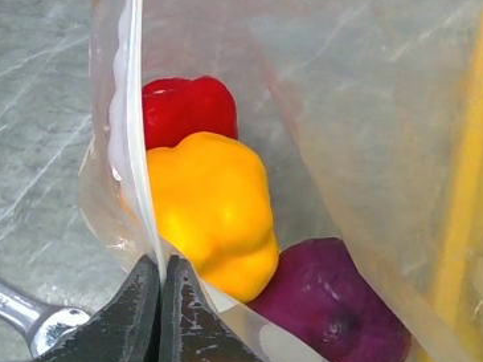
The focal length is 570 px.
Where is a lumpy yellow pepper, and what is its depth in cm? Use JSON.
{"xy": [208, 177], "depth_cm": 24.9}
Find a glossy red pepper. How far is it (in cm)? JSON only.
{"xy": [188, 105], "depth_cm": 30.4}
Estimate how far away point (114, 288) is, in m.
0.36
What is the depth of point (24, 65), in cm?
40.6
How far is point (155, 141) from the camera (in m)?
0.30
